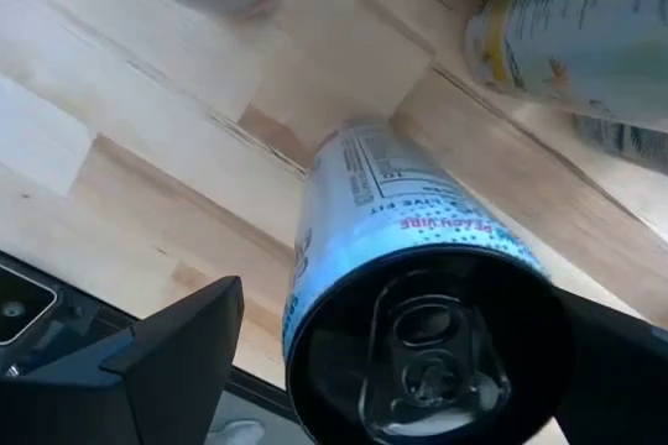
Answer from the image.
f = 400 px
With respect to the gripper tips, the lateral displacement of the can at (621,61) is 6 centimetres right.
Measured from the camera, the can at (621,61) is 9 centimetres away.
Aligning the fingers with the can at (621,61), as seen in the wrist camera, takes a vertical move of 6 centimetres up.
